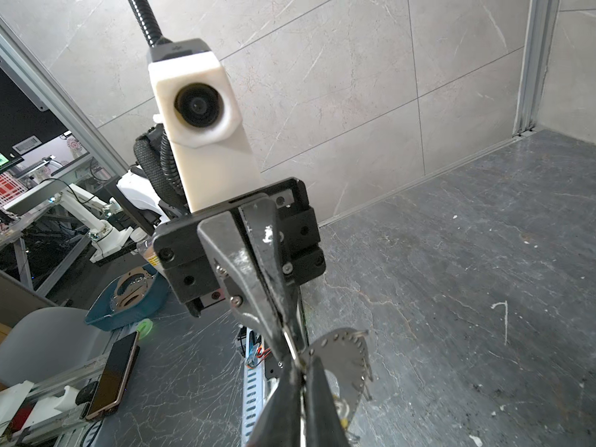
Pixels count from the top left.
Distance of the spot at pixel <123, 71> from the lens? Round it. 0.53m.
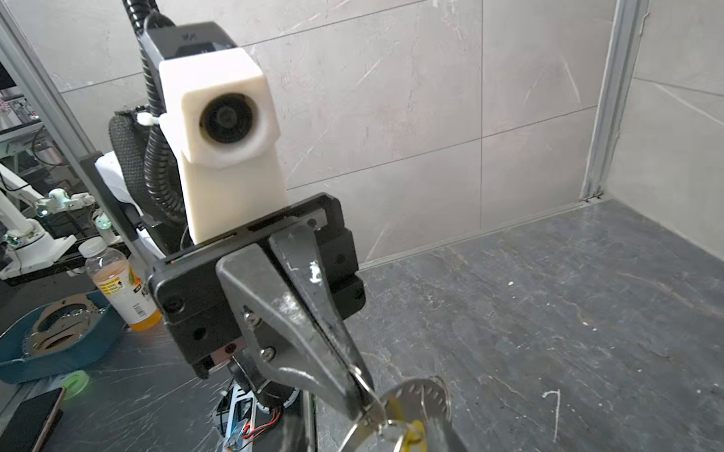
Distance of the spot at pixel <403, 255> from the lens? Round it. 0.75m.
